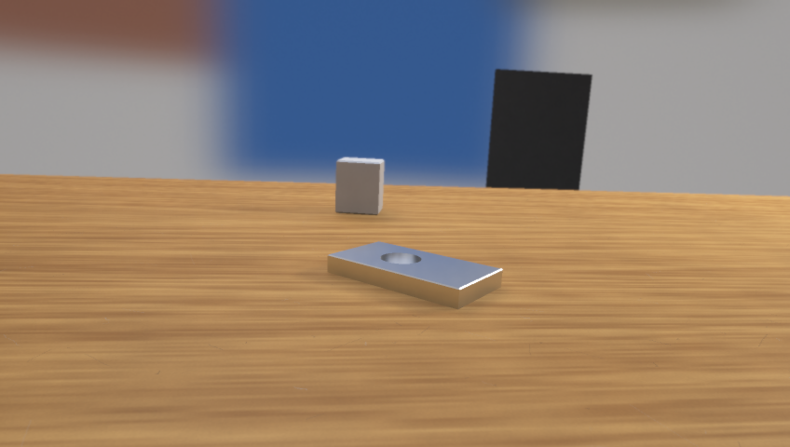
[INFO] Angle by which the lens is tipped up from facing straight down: 78°
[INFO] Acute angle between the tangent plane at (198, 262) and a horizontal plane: 0°
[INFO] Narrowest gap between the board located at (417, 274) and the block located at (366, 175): 4.7in
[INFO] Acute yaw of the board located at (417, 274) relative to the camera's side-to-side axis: 37°
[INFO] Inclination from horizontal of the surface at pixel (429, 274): 0°
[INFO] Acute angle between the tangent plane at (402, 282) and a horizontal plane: 90°
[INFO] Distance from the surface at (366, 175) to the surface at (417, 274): 7.3in
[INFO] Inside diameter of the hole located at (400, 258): 0.8in
